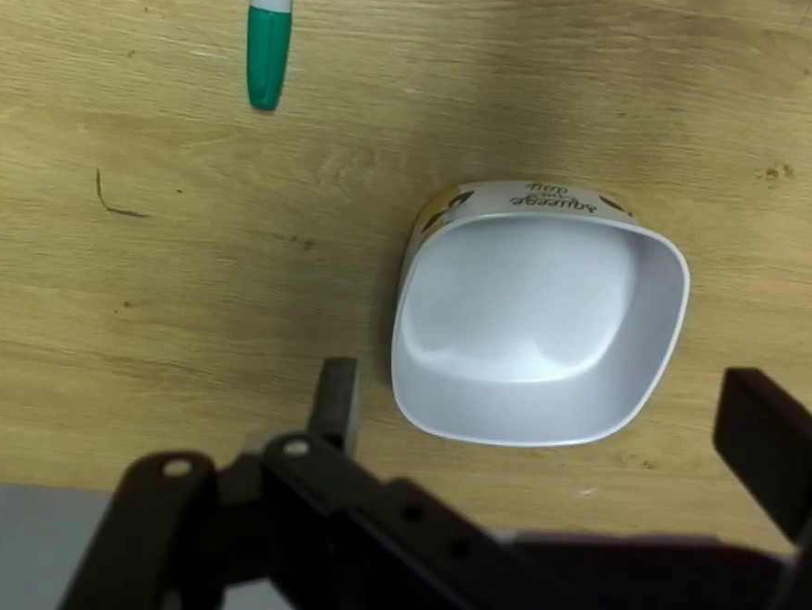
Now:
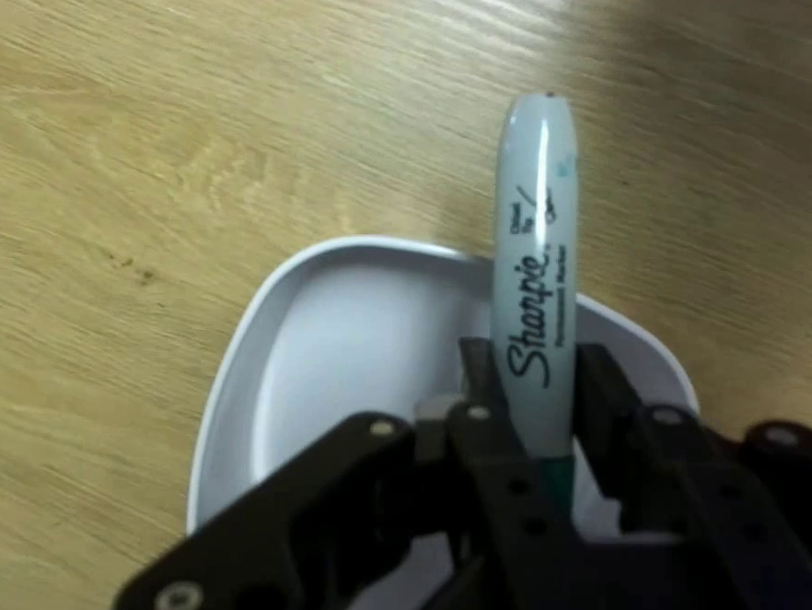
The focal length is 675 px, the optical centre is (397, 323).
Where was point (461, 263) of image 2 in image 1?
[528, 210]
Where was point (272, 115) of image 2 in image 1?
[373, 124]
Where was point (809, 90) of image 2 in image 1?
[744, 24]
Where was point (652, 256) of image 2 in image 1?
[645, 157]
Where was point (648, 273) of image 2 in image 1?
[643, 168]
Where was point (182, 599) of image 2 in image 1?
on the gripper
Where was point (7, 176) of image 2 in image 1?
[198, 203]
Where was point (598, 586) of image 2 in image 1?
on the gripper
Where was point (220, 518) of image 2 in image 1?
on the gripper
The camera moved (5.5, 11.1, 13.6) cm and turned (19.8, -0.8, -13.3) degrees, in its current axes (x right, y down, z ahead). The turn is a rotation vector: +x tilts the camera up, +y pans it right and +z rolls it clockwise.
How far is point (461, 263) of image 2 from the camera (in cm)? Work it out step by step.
Match in image 1: (528, 210)
Lens distortion: small
With the camera's turn undone = (528, 210) rotated by (-19.8, 0.8, 13.3) degrees = (535, 479)
Disparity in y = 479 - 263 = 216 px
Pixels from centre = 479 - 323 = 156 px
Depth = (focal length · move down - pixels from centre · move ahead) / disparity = (675 · 11.1 - 156 · 13.6) / 216 = (7492.5 - 2121.6) / 216 = 5370.9 / 216 = 24.9 cm
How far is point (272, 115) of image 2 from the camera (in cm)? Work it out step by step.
Match in image 1: (373, 124)
Lens distortion: small
With the camera's turn undone = (373, 124) rotated by (-19.8, 0.8, 13.3) degrees = (401, 362)
Disparity in y = 362 - 115 = 247 px
Pixels from centre = 362 - 323 = 39 px
Depth = (focal length · move down - pixels from centre · move ahead) / disparity = (675 · 11.1 - 39 · 13.6) / 247 = (7492.5 - 530.4) / 247 = 6962.1 / 247 = 28.2 cm
